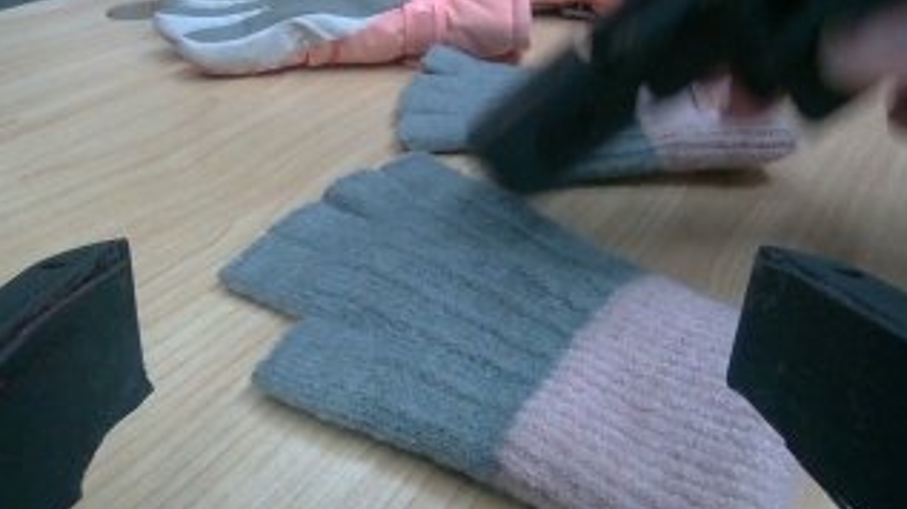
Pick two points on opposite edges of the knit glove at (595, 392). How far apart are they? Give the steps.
Physical size: about 15.3 cm
Edge pixels: (267, 236), (791, 486)
Size in pixels = sqrt((791 - 267)^2 + (486 - 236)^2) = 581 px
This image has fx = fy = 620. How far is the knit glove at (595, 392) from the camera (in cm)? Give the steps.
Depth = focal length * physical size / size in pixels = 620 * 15.3 / 581 = 16.3 cm
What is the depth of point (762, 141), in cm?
24.0
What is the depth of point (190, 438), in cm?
15.2
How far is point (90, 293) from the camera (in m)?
0.079
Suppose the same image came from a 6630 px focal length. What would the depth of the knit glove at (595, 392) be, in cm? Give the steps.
Depth = focal length * physical size / size in pixels = 6630 * 15.3 / 581 = 174.6 cm
